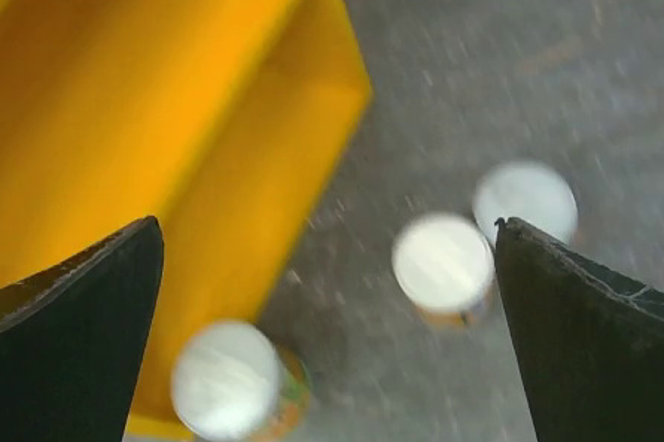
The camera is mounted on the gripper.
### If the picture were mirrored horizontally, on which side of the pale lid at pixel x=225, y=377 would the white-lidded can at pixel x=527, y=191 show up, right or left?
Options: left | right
left

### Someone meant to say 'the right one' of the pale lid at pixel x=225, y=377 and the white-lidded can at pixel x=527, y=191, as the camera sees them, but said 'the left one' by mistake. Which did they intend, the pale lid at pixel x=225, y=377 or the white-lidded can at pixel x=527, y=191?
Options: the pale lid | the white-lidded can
the white-lidded can

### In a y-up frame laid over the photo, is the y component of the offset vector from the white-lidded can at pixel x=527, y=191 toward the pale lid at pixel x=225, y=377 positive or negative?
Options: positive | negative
negative

